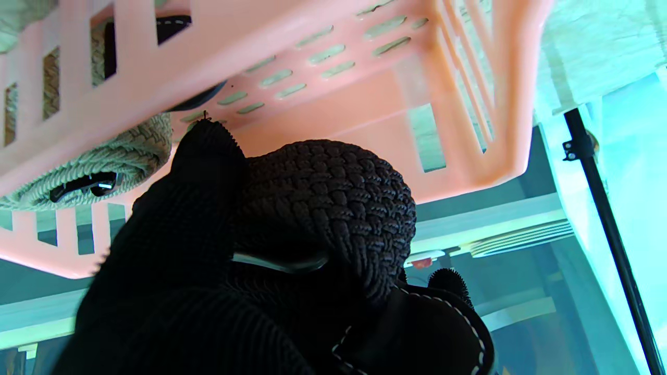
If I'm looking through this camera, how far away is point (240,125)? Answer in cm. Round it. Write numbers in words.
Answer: nineteen centimetres
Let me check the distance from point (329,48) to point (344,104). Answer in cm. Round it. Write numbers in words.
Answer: four centimetres
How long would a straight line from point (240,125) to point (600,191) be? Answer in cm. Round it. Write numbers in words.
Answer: fifty-eight centimetres
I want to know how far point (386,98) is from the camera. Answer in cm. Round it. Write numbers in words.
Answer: seventeen centimetres
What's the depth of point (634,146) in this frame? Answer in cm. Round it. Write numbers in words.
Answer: one hundred twenty-three centimetres
